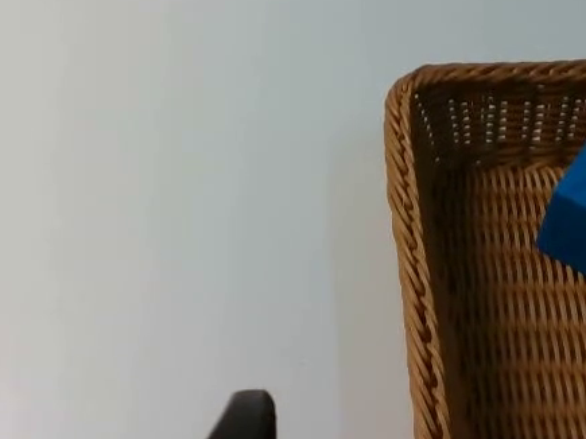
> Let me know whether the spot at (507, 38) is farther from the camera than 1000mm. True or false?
false
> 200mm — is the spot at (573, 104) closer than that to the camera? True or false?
false
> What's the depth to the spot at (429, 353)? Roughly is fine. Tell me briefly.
379mm from the camera.
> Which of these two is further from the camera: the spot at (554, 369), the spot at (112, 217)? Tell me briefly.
Probably the spot at (112, 217).
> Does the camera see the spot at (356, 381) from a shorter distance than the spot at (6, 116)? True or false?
true
